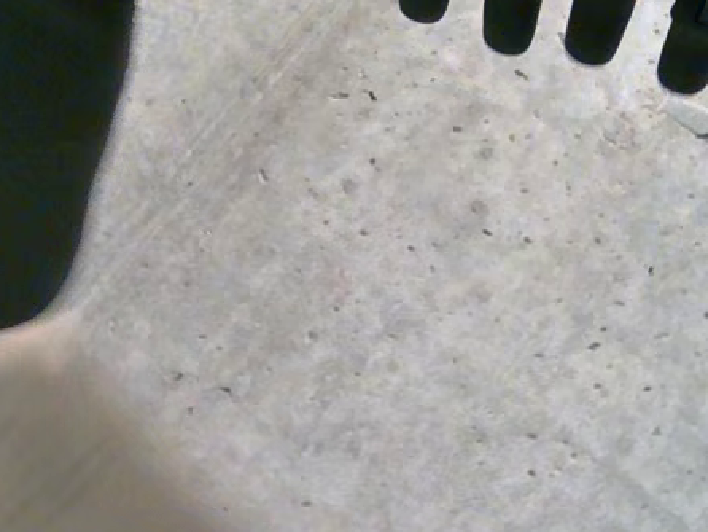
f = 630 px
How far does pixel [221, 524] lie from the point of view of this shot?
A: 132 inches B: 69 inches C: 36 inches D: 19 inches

D

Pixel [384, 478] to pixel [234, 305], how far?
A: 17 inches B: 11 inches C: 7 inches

C

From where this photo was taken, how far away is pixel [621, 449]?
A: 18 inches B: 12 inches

A

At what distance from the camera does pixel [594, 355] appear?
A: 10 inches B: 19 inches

B

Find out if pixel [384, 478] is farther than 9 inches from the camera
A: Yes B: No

A

